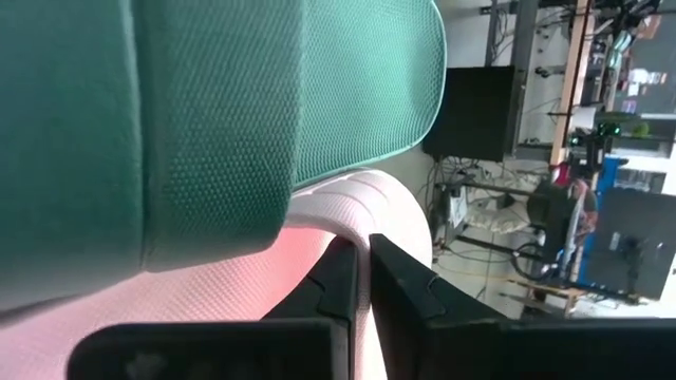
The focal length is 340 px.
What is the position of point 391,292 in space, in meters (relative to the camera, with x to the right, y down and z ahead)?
(0.012, 0.024, 0.077)

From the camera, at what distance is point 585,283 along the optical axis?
2.33 m

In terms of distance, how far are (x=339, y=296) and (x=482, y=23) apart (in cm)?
332.7

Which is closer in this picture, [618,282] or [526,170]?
[618,282]

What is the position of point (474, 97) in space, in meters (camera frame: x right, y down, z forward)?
(0.872, -0.565, 2.173)

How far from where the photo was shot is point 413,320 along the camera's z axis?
6.4 cm

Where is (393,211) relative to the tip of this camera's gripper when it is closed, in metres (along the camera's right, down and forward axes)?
(0.011, -0.009, 0.023)

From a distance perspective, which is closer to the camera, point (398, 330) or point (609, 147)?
point (398, 330)

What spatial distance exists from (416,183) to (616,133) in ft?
4.46

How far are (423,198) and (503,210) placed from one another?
31.61 inches

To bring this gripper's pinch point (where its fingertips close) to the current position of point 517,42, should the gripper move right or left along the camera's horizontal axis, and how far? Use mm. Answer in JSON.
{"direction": "right", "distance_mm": 1180}

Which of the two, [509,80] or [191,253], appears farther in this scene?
[509,80]

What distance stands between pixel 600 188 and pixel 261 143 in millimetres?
3018

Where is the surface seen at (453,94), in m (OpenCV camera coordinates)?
(0.765, -0.606, 2.252)

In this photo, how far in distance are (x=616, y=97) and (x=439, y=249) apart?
1.65 meters

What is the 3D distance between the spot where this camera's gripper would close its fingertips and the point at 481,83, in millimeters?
2301

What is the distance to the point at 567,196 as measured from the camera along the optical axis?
2590 mm

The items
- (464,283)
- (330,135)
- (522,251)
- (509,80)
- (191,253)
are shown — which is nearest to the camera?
(191,253)

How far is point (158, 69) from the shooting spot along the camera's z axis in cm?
5.2

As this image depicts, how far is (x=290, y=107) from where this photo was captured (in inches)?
2.47

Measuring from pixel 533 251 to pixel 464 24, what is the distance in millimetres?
1858

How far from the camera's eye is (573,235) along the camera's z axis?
2477mm

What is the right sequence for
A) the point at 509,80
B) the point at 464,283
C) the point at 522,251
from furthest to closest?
the point at 464,283 → the point at 522,251 → the point at 509,80

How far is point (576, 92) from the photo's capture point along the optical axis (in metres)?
2.25

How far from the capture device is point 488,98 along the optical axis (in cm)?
212.1

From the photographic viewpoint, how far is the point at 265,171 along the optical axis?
64mm

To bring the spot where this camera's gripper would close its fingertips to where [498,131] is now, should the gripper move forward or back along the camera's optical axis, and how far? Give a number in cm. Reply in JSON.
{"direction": "forward", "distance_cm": 202.7}
